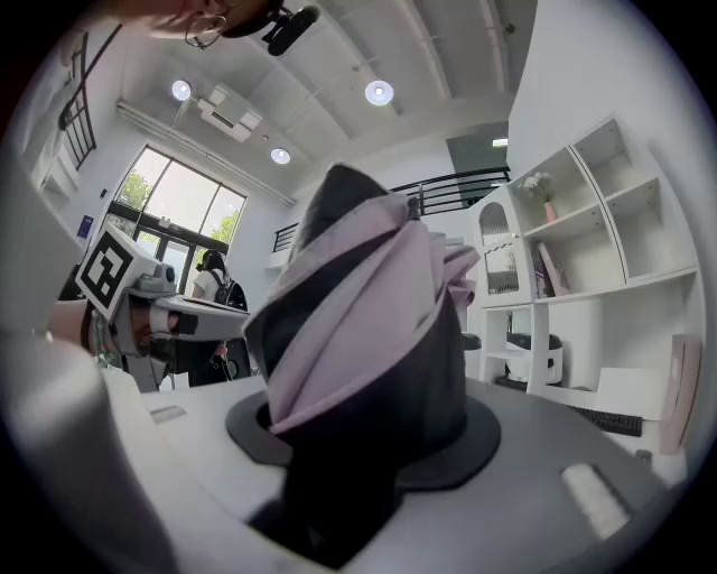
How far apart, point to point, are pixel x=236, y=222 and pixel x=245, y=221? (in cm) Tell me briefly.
The distance from pixel x=236, y=222 to pixel x=245, y=221 is 26.0 cm.
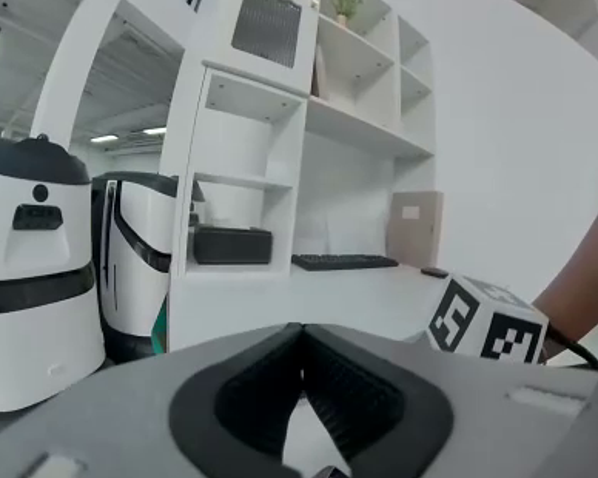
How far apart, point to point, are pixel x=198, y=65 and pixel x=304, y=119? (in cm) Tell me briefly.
The distance from pixel x=198, y=65 to pixel x=304, y=119 is 30.8 cm.
